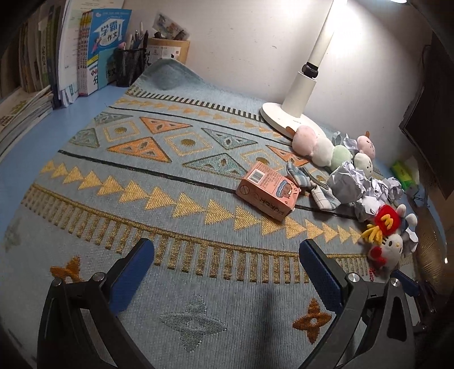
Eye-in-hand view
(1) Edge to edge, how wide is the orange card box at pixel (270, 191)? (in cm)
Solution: It measures about 5.6 cm.
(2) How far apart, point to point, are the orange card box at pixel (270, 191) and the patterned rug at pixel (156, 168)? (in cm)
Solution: Roughly 11.6 cm.
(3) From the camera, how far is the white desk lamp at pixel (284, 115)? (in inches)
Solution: It's roughly 12.8 in from the lens.
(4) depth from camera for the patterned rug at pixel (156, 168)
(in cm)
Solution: The camera is 17.1 cm from the patterned rug at pixel (156, 168).
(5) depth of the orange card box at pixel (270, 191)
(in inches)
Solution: Looks like 6.3 in.
